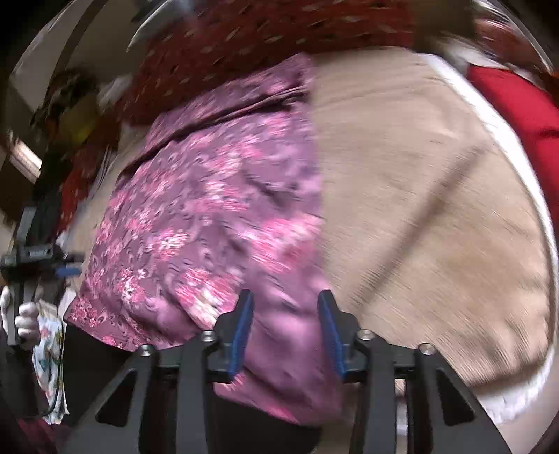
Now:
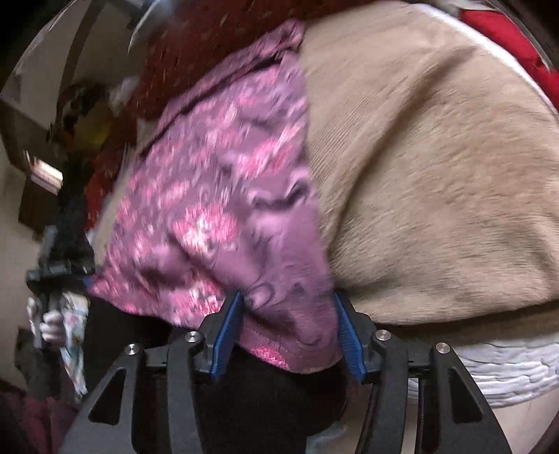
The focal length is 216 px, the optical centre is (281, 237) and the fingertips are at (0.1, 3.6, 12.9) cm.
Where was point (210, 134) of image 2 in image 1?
[210, 182]
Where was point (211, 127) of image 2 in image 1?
[209, 171]
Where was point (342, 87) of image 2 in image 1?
[359, 170]
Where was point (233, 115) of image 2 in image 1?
[235, 166]
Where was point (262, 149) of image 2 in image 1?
[273, 228]
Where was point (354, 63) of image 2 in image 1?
[370, 140]
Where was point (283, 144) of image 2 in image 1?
[299, 233]
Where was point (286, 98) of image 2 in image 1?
[300, 169]
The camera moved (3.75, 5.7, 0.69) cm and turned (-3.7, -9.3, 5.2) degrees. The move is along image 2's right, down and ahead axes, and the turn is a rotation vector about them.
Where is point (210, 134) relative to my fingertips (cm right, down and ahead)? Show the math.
Same point in image 1: (210, 182)
Lens distortion: too large to triangulate
Depth: about 23.7 cm
Right of the camera: about -8.9 cm
Down from the camera: about -12.8 cm
Offset = (right, down, depth) - fingertips = (-8.9, -12.8, 23.7) - (0.1, 3.6, 12.9) = (-9.0, -16.4, 10.8) cm
Between the fingers? no
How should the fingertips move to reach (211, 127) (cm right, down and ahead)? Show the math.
Same point in image 1: (209, 171)
Lens distortion: too large to triangulate
Depth: about 24.4 cm
Right of the camera: about -9.1 cm
Down from the camera: about -14.3 cm
Offset = (right, down, depth) - fingertips = (-9.1, -14.3, 24.4) - (0.1, 3.6, 12.9) = (-9.2, -17.9, 11.5) cm
Between the fingers? no
